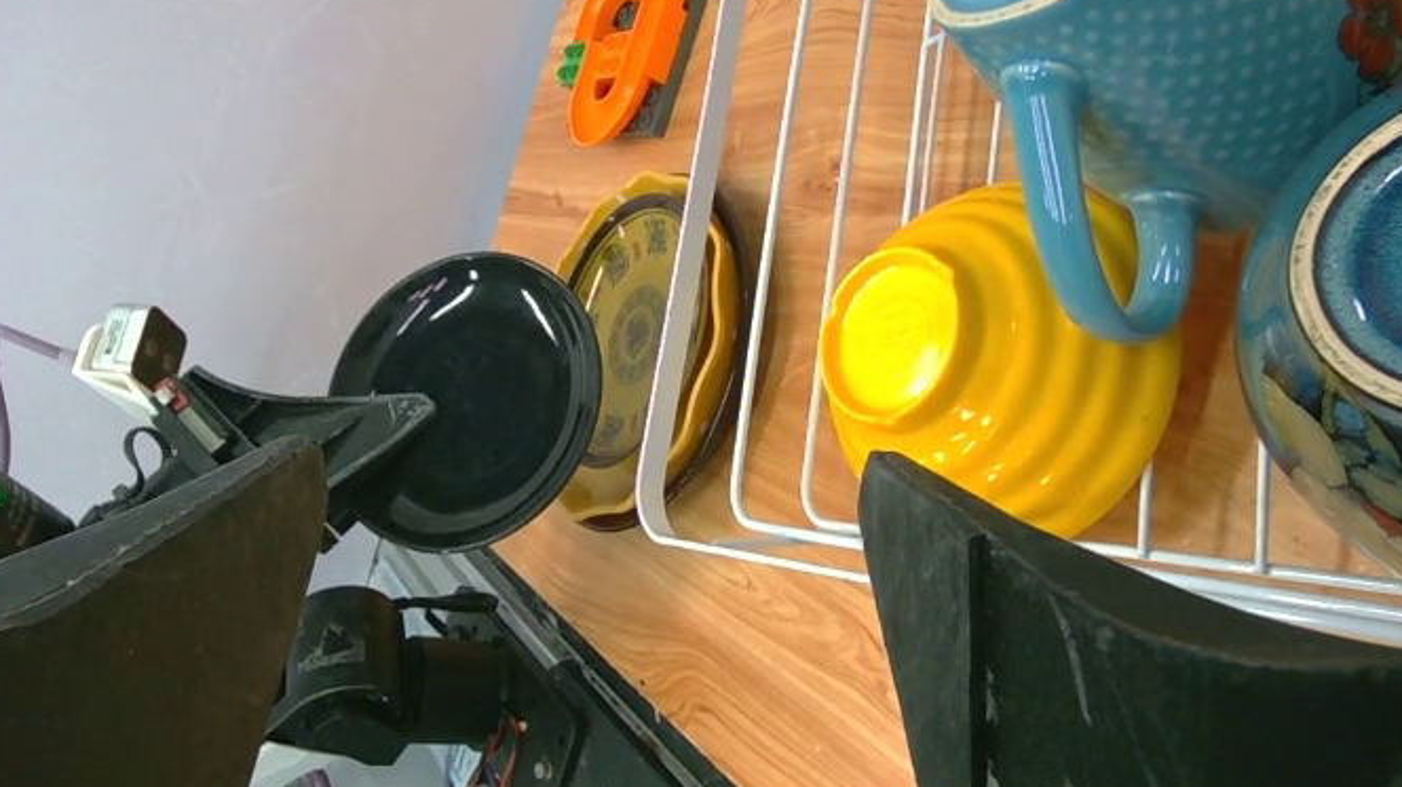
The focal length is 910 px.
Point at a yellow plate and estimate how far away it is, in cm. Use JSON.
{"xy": [617, 262], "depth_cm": 53.2}
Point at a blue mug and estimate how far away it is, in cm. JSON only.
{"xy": [1177, 13], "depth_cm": 18.6}
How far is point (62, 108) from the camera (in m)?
0.665
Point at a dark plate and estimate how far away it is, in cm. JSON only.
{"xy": [474, 336], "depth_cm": 46.0}
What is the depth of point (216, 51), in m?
0.704
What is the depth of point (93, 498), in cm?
71.6
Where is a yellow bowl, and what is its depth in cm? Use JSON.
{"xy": [1022, 404], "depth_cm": 25.0}
